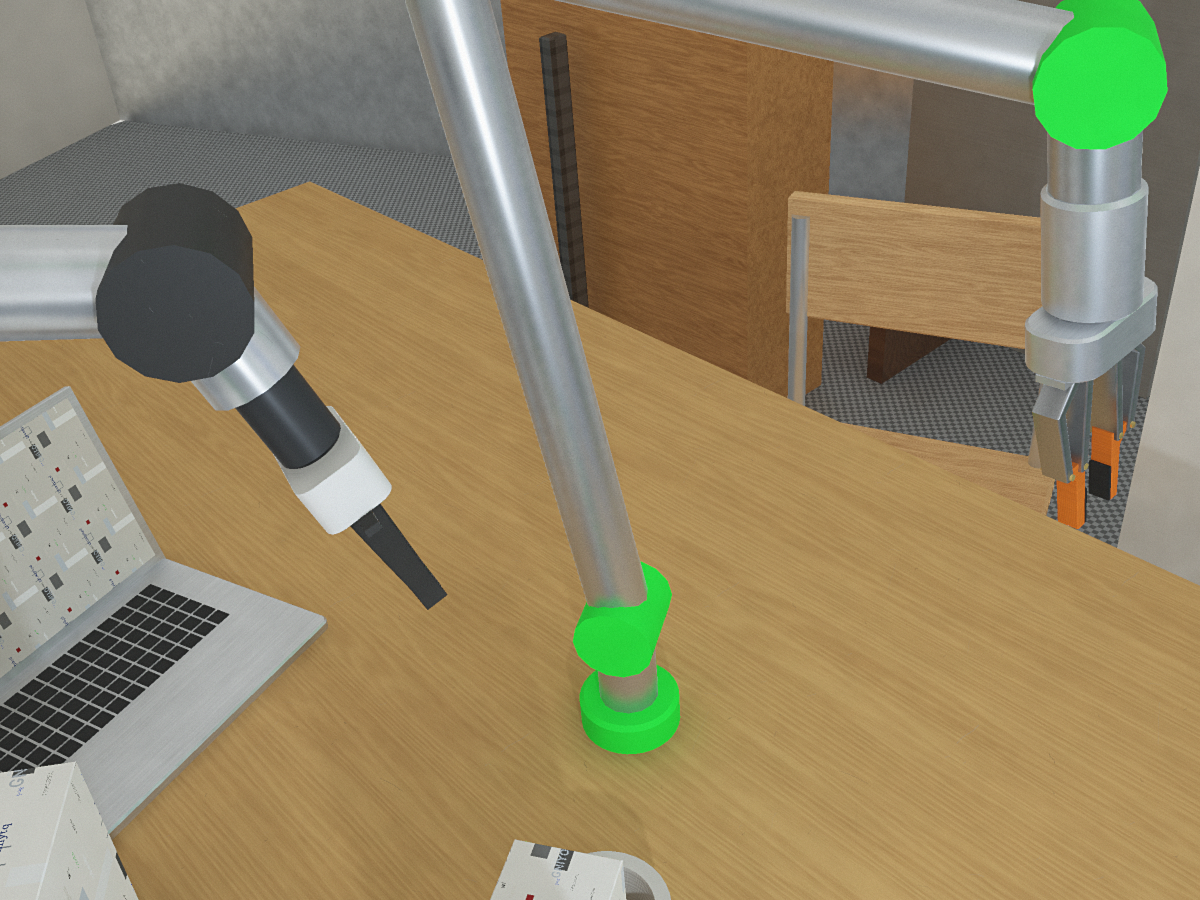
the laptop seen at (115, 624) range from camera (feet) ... 4
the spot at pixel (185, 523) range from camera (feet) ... 5
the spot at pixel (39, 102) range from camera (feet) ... 15
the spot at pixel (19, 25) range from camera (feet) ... 15
